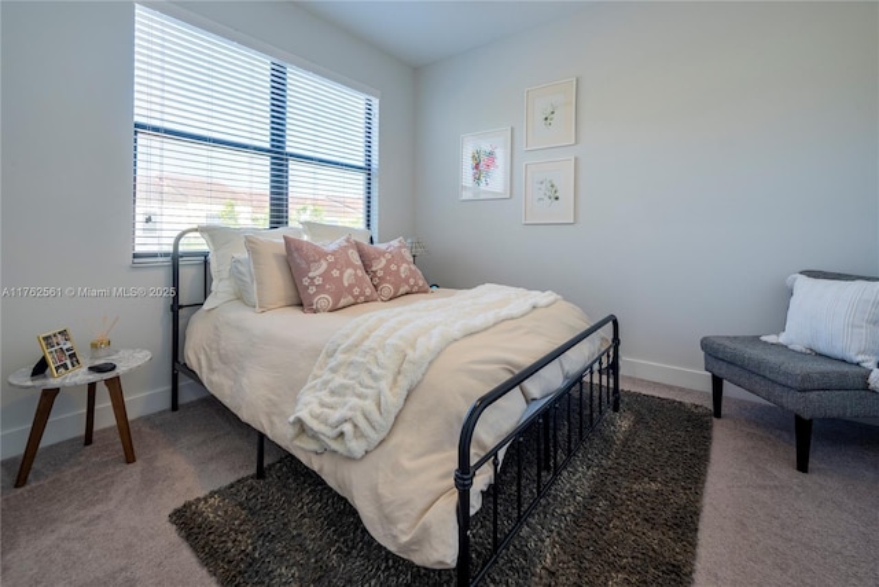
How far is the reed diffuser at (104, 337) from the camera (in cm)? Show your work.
Edge pixels: (118, 316), (91, 357)
Physical size ~ 23.4 cm
Apparent size = sqrt((118 - 91)**2 + (357 - 316)**2) = 49 px
Focal length ~ 400 px
Depth = focal length * physical size / apparent size = 400 * 23.4 / 49 = 191.0 cm
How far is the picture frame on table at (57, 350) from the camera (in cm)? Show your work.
Edge pixels: (52, 331), (67, 374)
Physical size ~ 19.7 cm
Apparent size = sqrt((67 - 52)**2 + (374 - 331)**2) = 46 px
Depth = focal length * physical size / apparent size = 400 * 19.7 / 46 = 171.3 cm
